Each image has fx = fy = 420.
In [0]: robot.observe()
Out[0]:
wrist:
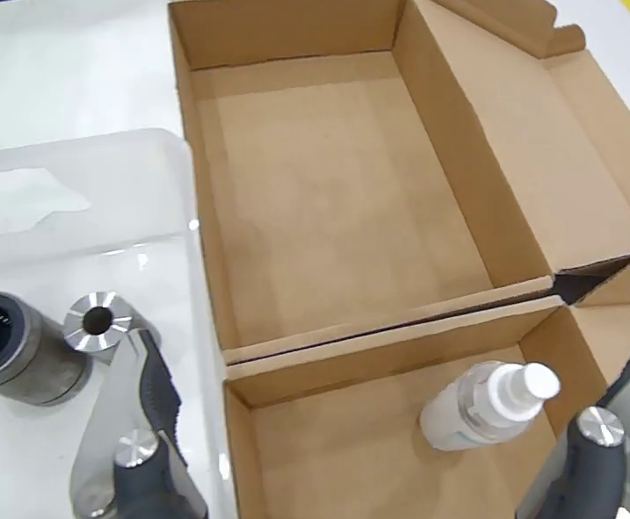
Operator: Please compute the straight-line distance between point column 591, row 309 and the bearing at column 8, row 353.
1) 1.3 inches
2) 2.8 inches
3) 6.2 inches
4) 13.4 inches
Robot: 4) 13.4 inches
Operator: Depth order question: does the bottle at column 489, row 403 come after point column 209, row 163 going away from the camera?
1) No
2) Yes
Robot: 1) No
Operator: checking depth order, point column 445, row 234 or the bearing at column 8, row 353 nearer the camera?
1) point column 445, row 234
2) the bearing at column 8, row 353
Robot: 2) the bearing at column 8, row 353
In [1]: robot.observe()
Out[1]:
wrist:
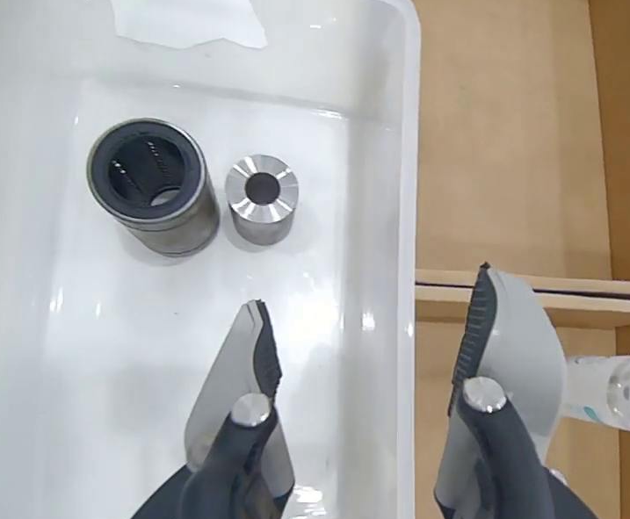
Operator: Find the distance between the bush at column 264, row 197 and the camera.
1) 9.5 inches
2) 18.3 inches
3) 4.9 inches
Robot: 1) 9.5 inches
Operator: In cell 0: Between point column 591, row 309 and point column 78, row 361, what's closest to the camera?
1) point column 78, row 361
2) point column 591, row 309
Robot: 2) point column 591, row 309
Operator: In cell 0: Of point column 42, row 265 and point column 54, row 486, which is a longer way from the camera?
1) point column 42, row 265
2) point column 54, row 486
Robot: 1) point column 42, row 265
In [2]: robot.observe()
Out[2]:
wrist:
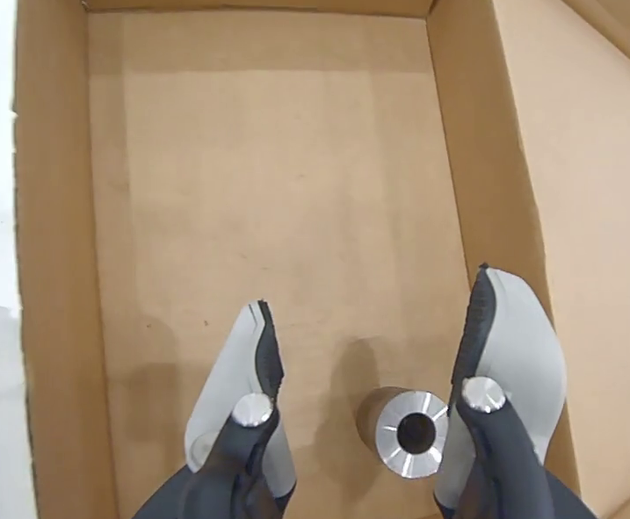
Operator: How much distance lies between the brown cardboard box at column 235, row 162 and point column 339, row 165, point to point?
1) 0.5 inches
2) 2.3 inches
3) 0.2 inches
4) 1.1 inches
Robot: 2) 2.3 inches
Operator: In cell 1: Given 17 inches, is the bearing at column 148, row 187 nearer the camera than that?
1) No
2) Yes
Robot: 2) Yes
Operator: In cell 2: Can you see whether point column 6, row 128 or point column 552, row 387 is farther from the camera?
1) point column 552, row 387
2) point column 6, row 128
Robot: 2) point column 6, row 128
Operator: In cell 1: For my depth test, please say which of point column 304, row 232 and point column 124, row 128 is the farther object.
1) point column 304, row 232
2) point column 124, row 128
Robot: 1) point column 304, row 232
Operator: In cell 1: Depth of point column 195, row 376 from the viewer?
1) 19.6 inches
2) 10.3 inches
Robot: 2) 10.3 inches
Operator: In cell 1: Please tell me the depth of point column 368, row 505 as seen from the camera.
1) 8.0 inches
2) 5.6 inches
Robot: 1) 8.0 inches
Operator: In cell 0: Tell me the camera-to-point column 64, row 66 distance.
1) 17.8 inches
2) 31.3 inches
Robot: 1) 17.8 inches
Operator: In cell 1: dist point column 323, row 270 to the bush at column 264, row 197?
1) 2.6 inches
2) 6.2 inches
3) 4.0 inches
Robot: 1) 2.6 inches
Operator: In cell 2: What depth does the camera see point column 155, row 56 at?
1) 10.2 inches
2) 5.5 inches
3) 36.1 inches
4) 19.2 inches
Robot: 1) 10.2 inches
